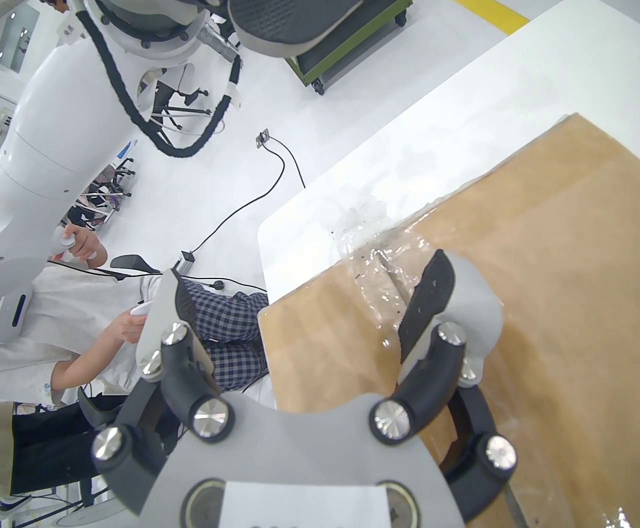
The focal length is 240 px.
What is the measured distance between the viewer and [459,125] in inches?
11.37

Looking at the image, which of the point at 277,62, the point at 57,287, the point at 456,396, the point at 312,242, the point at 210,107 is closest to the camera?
the point at 456,396

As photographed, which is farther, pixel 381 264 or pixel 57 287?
pixel 57 287

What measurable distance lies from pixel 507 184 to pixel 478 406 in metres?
0.104

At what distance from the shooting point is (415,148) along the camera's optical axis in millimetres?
318

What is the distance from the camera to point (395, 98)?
43.95 inches

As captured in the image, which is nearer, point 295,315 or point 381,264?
point 381,264

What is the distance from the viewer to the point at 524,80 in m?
0.249

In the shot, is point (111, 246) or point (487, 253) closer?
point (487, 253)

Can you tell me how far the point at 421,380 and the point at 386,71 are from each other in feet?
5.056

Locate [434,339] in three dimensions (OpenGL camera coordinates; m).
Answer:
(0.038, -0.026, -0.073)

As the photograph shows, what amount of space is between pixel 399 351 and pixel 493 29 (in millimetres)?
1478

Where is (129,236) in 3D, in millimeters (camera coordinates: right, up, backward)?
(-2111, 226, -2715)

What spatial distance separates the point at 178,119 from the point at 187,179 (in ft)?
3.614

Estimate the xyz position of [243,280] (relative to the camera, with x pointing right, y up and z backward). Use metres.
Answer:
(-0.406, -0.145, -1.413)

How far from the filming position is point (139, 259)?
0.841 metres

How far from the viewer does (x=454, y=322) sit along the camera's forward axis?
7.8cm

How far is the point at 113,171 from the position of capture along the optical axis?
3148mm

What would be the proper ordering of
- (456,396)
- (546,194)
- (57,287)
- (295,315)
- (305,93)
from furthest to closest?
(305,93) → (57,287) → (295,315) → (546,194) → (456,396)

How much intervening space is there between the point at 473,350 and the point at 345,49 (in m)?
1.549

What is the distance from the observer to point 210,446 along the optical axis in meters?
0.052

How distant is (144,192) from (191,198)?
1230 mm

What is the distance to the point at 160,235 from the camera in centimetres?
225.4
